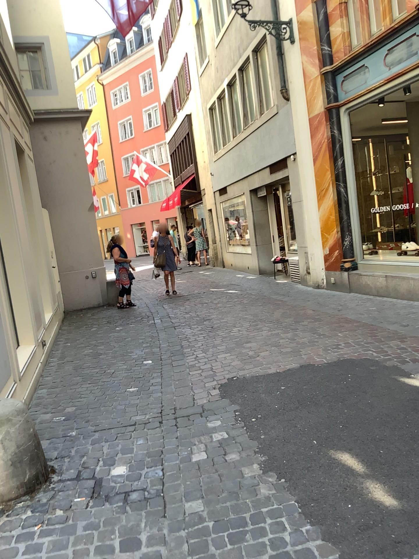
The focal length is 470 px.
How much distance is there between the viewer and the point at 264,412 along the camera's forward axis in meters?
3.25

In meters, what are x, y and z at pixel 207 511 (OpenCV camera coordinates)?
(-0.01, 1.12, 2.25)

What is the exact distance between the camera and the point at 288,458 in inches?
102

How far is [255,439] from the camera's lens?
2.89 meters

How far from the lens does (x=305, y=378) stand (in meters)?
3.80

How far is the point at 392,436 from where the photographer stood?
2.67 meters

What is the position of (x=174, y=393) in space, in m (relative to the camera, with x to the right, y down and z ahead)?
(-0.30, 0.97, 3.93)

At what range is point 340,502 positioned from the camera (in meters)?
2.15

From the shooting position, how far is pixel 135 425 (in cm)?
334

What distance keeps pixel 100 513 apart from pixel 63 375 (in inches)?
101

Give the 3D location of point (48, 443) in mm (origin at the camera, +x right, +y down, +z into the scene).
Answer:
(-1093, 1113, 3156)

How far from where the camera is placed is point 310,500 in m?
2.19

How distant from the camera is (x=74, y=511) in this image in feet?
7.75

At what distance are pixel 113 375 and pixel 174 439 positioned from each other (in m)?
1.70

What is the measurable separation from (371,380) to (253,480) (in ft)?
5.00
